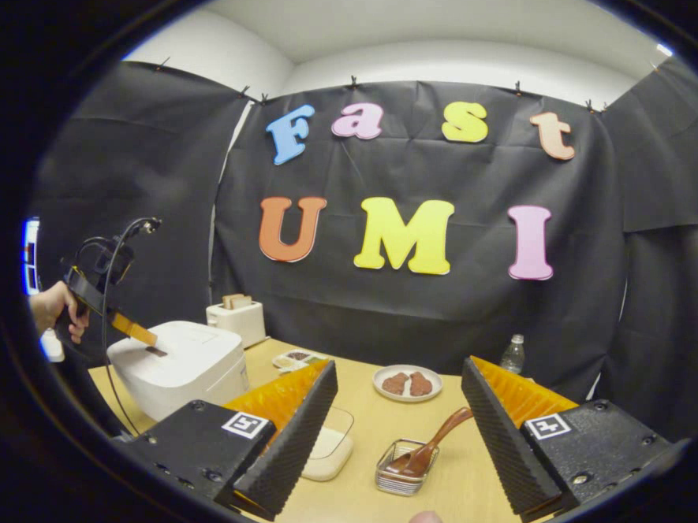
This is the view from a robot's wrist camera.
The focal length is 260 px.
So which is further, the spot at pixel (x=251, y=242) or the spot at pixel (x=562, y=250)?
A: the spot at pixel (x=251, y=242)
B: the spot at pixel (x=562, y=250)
A: the spot at pixel (x=251, y=242)
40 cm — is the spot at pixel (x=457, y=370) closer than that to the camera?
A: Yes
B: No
B: No
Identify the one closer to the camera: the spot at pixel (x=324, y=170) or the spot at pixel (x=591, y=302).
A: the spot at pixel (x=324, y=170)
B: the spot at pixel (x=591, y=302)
B: the spot at pixel (x=591, y=302)
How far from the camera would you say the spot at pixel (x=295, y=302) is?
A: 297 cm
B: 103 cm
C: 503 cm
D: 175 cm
B: 103 cm
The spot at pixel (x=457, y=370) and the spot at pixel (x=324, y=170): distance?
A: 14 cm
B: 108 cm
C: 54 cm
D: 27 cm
B: 108 cm
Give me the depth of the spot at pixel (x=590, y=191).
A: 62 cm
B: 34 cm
A: 62 cm
